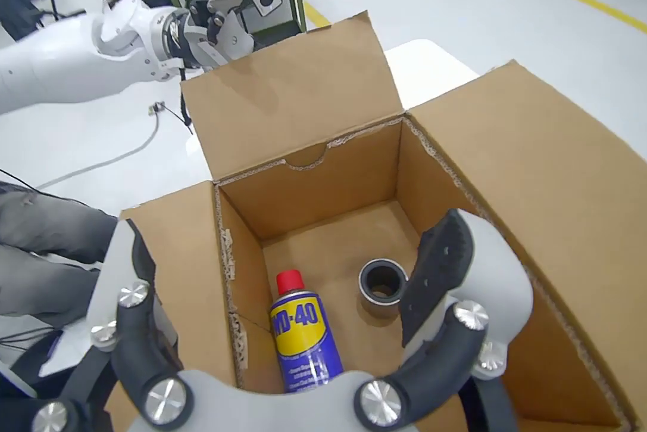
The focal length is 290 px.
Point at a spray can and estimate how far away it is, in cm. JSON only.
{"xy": [310, 360], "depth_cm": 28.4}
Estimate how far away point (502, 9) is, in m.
1.65
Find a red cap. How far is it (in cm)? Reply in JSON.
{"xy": [288, 279], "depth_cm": 34.8}
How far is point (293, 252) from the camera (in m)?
0.42
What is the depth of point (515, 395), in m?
0.26
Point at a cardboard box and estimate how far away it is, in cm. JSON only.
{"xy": [328, 179], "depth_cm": 34.9}
